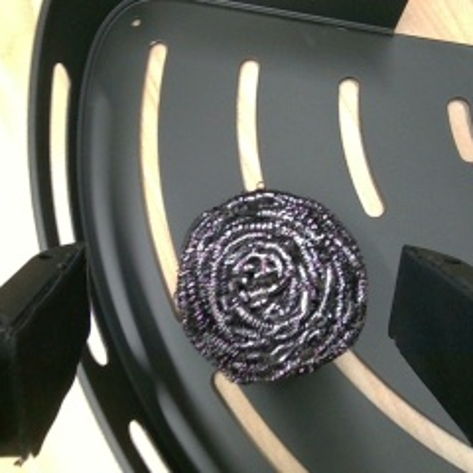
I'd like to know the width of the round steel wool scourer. About 5.6cm.
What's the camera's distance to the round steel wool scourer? Estimated at 12.3cm.
